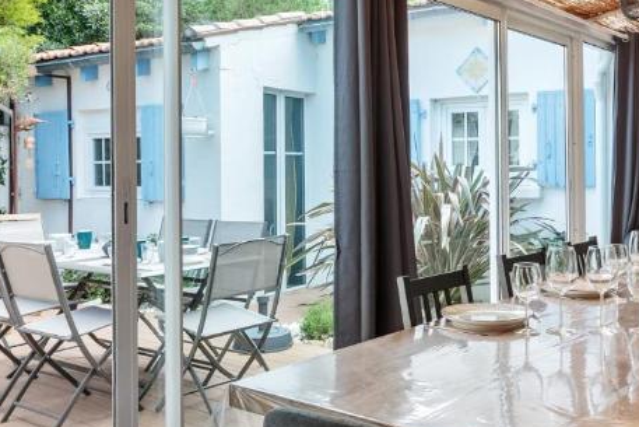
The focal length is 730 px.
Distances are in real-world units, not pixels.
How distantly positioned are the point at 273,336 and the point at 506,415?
2.02 metres

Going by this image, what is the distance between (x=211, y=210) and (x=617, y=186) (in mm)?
4188

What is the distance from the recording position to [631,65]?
5842 millimetres

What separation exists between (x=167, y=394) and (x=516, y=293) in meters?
1.29

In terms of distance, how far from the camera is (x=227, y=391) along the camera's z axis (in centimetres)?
180

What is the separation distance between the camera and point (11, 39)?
6.24m

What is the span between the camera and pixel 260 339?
3315 millimetres

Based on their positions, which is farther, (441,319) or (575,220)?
(575,220)

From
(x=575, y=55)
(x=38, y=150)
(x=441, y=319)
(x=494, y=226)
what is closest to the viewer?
(x=441, y=319)

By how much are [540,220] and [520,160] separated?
60 cm

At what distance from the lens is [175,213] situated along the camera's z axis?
8.71ft

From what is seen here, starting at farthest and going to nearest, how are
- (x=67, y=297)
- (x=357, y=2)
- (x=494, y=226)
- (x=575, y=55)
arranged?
(x=575, y=55) → (x=494, y=226) → (x=67, y=297) → (x=357, y=2)

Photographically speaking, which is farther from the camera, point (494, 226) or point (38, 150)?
point (38, 150)

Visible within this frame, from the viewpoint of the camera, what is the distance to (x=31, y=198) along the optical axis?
6.71 meters

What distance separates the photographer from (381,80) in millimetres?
3031

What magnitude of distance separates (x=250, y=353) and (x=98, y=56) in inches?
63.7

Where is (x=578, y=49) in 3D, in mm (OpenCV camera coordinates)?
(1981, -1249, 5311)

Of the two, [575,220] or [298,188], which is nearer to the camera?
[298,188]

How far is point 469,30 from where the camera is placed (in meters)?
4.45

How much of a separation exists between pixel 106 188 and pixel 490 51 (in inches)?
103

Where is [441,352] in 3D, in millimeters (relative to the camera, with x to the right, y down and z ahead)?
(329, 365, 1943)

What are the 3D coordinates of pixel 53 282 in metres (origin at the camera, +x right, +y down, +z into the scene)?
(-1.22, 0.31, 3.63)

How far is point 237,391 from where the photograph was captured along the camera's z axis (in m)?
1.77
